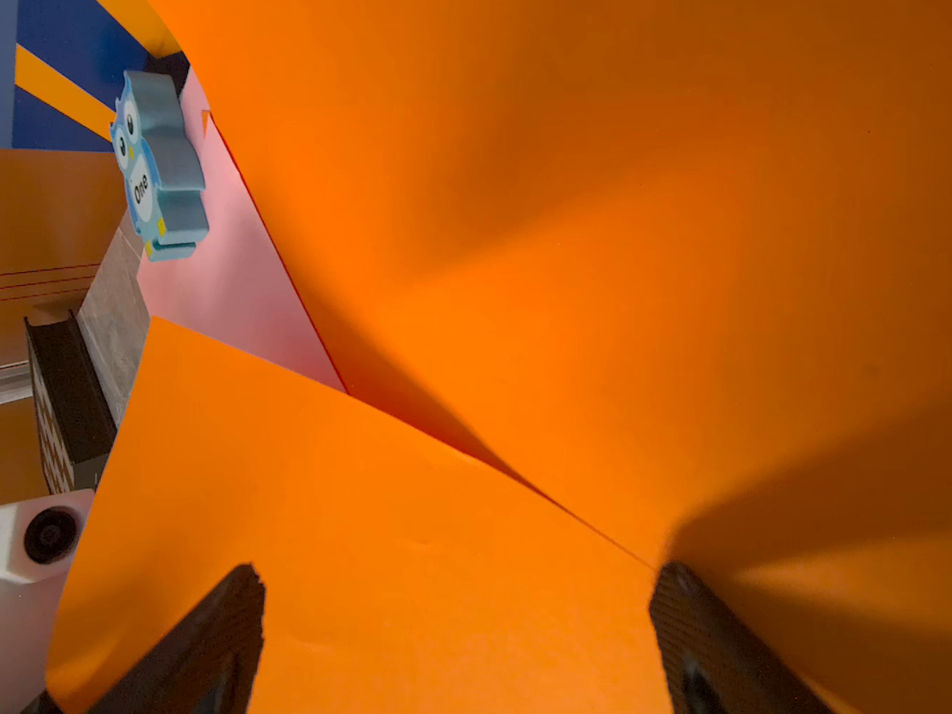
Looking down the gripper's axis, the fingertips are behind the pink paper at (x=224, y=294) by 14.3 centimetres.
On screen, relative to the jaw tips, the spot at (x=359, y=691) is lower.
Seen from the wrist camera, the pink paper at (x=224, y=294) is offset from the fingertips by 11.2 centimetres left.
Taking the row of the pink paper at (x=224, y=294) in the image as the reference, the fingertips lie below it.
